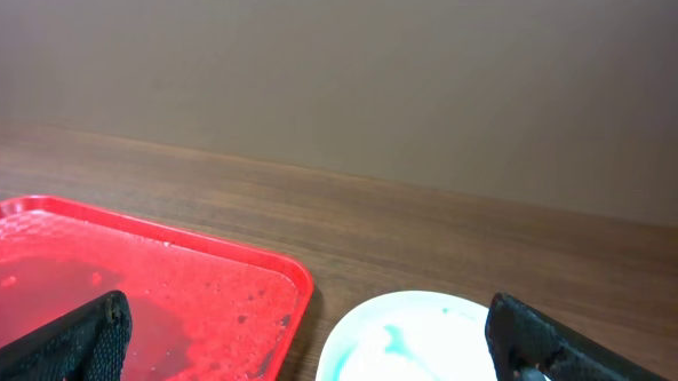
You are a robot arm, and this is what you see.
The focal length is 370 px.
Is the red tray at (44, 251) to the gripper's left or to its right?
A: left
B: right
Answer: A
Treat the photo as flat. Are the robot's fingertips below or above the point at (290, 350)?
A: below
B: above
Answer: B
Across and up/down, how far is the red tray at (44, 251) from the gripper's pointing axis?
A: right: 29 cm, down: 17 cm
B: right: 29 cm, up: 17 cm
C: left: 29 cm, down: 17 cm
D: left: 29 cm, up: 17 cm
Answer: C
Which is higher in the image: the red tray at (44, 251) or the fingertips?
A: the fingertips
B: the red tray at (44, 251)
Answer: B
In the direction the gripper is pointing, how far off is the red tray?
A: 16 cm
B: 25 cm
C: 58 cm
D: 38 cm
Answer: B
